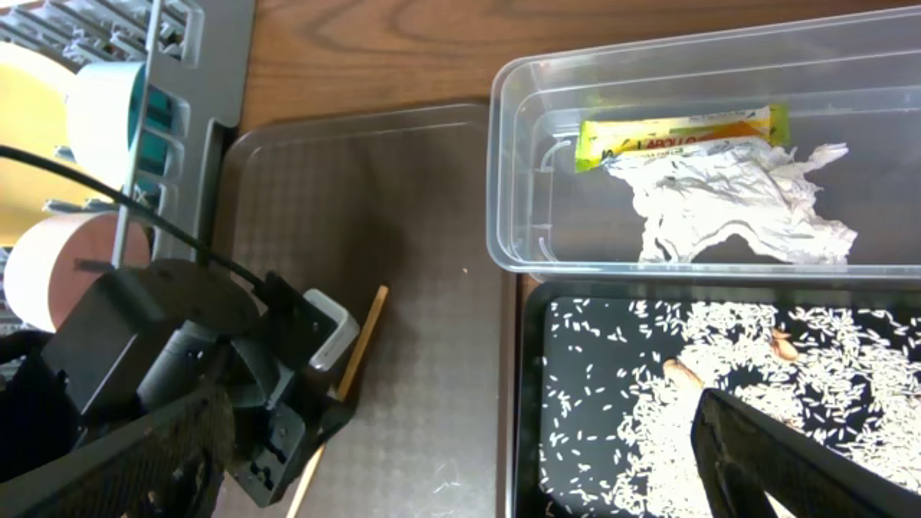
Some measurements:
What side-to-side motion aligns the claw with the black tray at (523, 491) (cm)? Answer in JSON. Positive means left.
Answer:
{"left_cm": -4.7}
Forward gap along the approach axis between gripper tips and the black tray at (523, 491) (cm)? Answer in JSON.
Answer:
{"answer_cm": 16.3}
